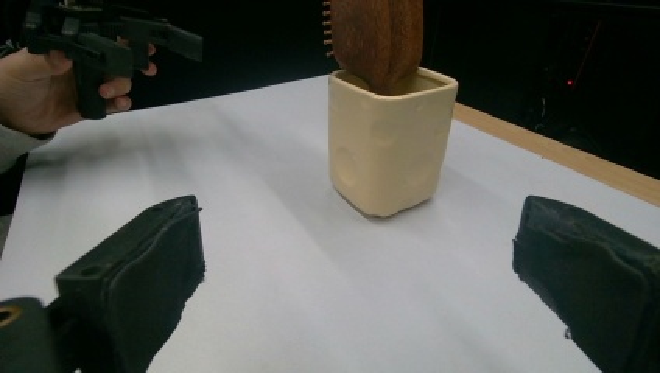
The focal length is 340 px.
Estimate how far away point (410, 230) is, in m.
0.282
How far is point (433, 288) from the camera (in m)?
0.232
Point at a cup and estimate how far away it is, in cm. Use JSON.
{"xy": [389, 140], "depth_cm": 24.4}
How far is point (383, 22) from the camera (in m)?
0.249
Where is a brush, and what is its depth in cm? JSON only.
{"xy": [377, 39], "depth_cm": 25.3}
